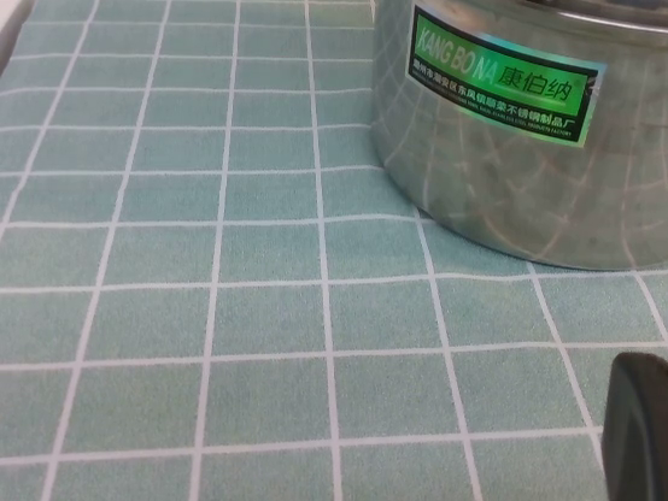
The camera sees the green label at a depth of 29.7cm.
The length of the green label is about 8.4cm.
